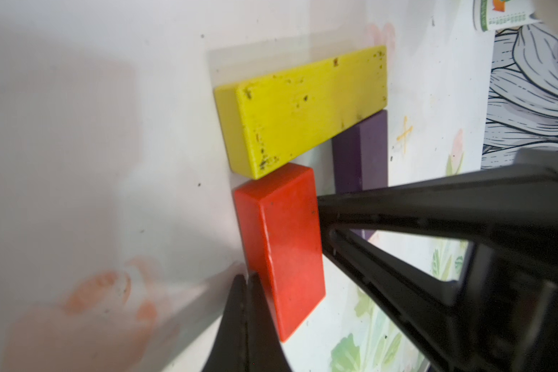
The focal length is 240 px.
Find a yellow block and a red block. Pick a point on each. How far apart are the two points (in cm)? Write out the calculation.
Yellow block: at (286, 110), depth ≈ 8.0 cm
Red block: at (276, 206), depth ≈ 8.3 cm
Difference in the image plane ≈ 3.0 cm
Depth difference = 8.3 - 8.0 = 0.3 cm
Total distance = sqrt(difference in the image plane^2 + depth difference^2) = sqrt(3.0^2 + 0.3^2) = 3.0 cm
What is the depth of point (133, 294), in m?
0.075
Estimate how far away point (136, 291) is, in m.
0.075
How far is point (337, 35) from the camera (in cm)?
11.5
